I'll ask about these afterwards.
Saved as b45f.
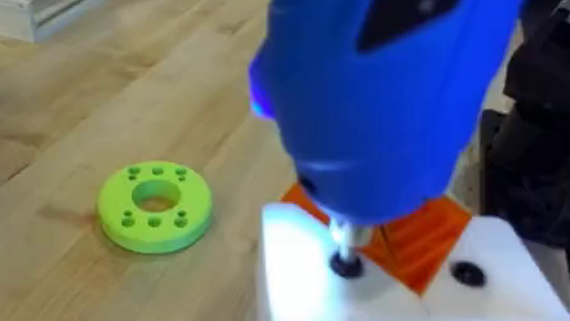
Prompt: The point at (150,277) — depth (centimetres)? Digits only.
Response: 32.7

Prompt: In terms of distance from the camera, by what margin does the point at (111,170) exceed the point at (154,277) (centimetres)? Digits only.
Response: 7.5

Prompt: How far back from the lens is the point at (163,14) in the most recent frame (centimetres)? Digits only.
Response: 67.3

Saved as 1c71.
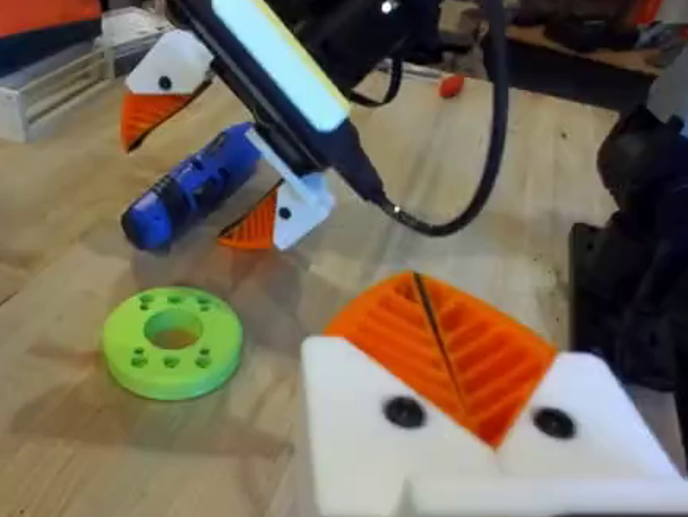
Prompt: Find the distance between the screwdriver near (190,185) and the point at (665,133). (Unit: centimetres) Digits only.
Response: 34.8

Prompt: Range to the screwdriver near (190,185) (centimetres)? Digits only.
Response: 47.2

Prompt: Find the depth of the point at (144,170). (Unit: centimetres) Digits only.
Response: 54.9

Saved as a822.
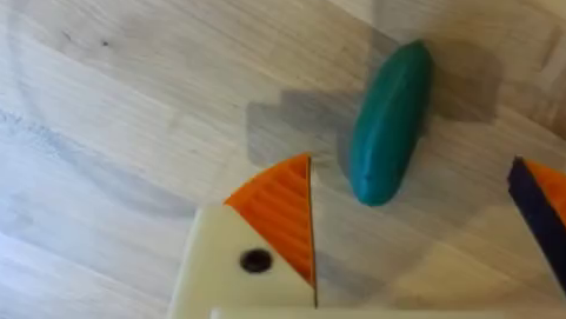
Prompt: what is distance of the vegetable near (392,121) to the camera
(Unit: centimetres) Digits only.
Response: 20.8

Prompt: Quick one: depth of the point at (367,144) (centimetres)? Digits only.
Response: 21.6

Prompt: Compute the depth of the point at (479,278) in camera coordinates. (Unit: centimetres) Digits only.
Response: 27.8

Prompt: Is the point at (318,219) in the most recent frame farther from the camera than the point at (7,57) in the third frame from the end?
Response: no

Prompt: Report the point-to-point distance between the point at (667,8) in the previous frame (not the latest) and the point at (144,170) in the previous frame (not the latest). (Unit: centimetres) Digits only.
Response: 216.1

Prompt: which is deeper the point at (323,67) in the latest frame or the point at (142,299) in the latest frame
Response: point at (142,299) in the latest frame

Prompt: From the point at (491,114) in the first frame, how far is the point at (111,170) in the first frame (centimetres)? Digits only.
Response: 43.2

